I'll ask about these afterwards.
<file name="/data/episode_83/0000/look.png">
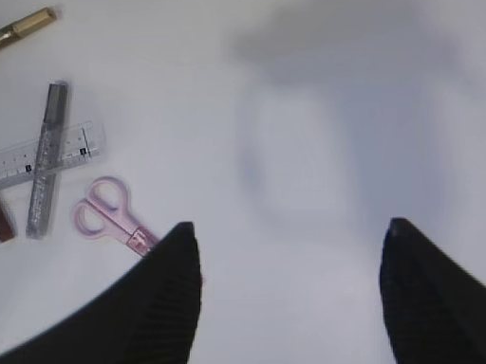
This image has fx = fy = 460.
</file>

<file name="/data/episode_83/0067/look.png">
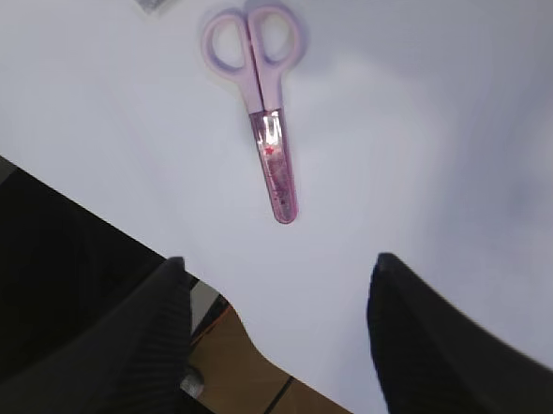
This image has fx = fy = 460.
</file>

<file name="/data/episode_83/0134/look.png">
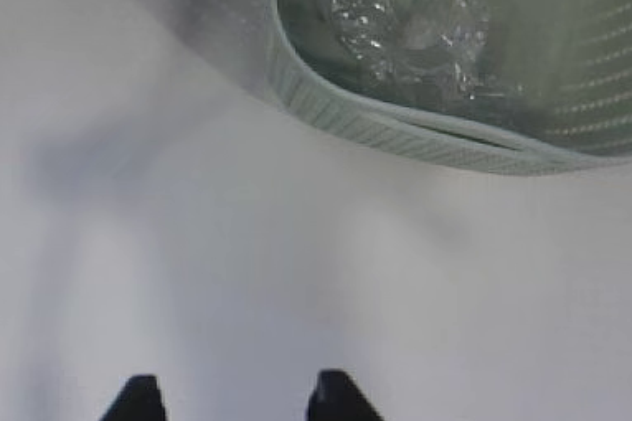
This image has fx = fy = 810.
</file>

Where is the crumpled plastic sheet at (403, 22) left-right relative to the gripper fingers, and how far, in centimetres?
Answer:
Looks like 7.1cm right.
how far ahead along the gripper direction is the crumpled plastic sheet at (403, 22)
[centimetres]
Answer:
Still 22.3cm.
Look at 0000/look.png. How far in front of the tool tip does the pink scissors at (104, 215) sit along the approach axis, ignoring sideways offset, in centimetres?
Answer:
Estimated 23.3cm.
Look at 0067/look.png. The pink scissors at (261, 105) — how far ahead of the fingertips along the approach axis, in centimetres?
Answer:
14.8cm in the pointing direction.
